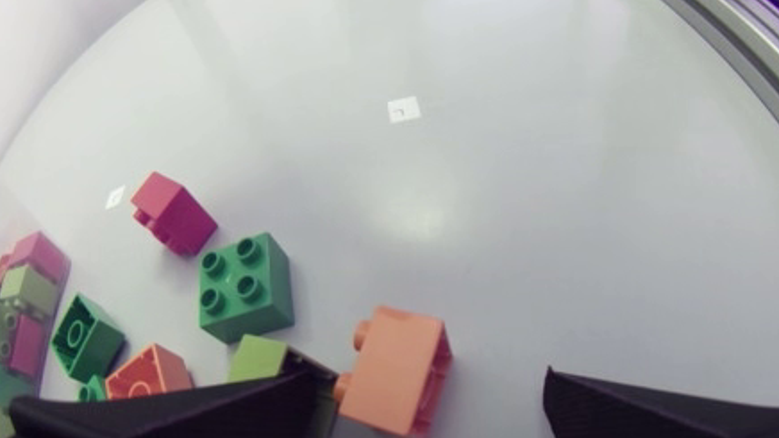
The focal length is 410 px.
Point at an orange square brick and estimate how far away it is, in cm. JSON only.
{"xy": [386, 394], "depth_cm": 9.8}
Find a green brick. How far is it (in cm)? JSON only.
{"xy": [243, 269], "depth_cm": 13.7}
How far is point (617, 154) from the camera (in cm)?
16.3
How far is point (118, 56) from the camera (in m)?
0.360
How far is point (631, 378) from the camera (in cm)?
11.9
